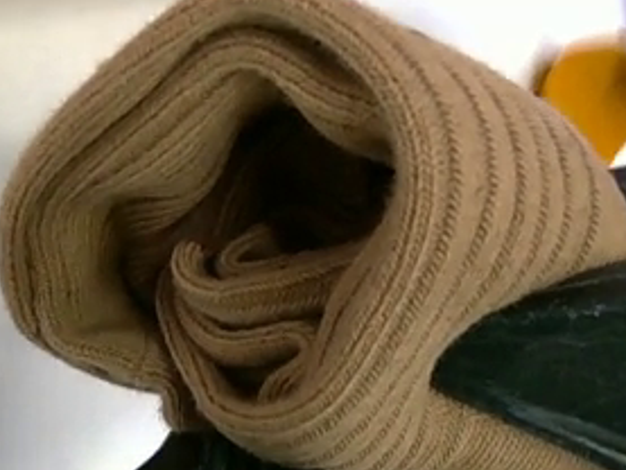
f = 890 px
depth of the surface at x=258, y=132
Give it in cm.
11.8
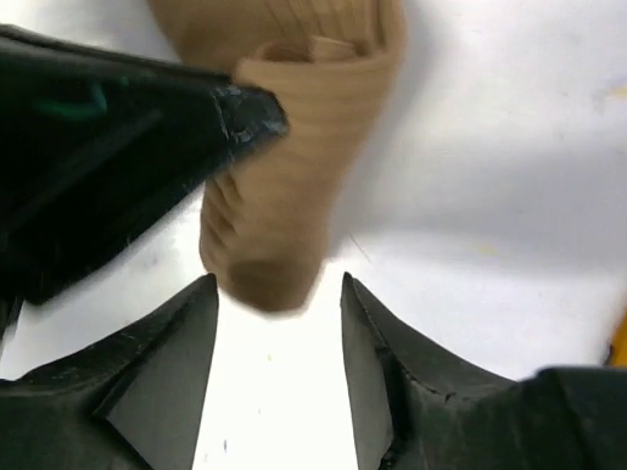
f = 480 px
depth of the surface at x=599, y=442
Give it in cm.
3.2
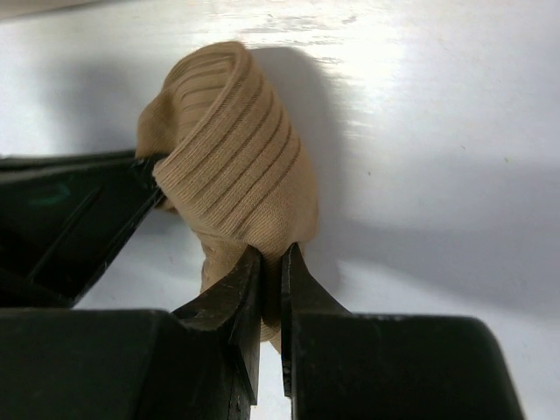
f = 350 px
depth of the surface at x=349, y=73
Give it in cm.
12.9
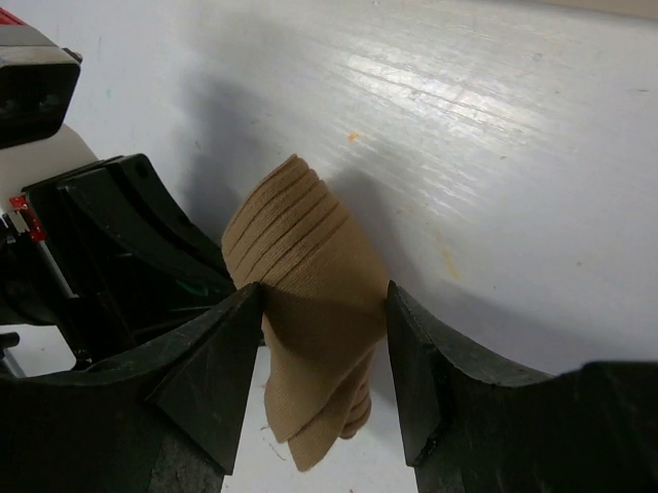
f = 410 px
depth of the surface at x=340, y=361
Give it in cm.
14.8
